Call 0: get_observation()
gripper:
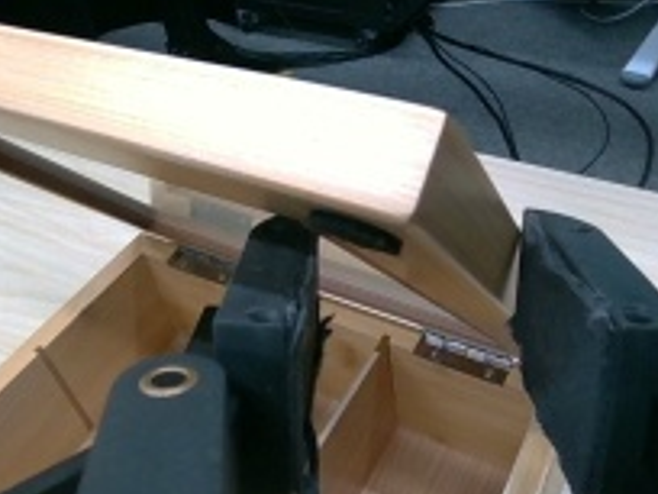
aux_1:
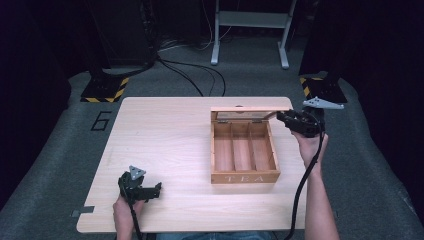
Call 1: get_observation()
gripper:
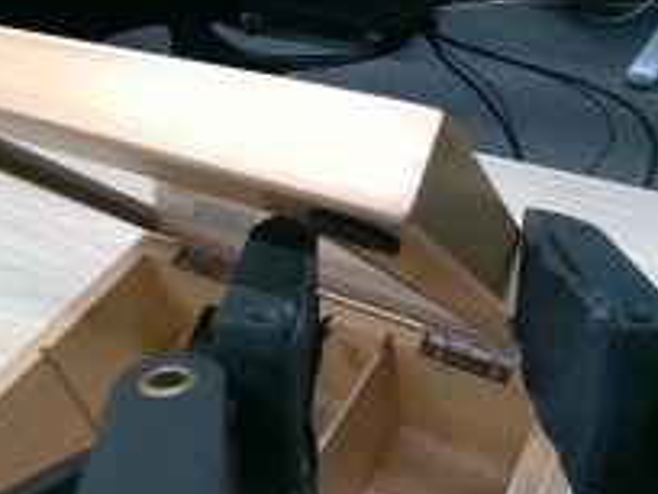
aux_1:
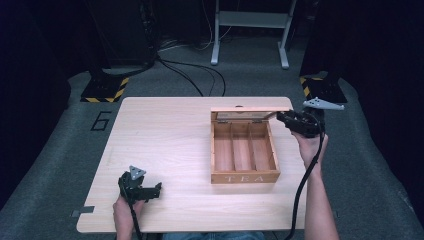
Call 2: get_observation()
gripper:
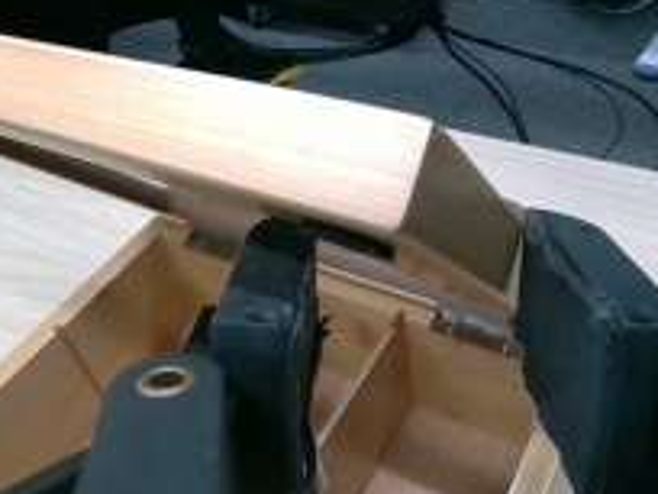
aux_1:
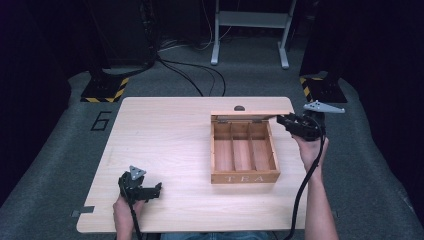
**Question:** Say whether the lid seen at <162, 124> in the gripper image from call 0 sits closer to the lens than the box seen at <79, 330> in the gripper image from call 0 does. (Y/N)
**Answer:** Y

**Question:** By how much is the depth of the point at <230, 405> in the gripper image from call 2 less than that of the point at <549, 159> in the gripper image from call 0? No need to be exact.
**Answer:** 1370 millimetres

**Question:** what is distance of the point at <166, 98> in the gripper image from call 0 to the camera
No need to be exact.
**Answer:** 87 millimetres

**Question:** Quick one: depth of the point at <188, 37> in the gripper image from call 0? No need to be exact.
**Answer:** 1822 millimetres

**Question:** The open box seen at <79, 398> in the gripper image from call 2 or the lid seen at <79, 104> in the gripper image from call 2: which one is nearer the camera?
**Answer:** the lid

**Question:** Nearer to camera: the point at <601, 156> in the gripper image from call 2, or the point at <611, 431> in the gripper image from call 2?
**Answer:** the point at <611, 431> in the gripper image from call 2

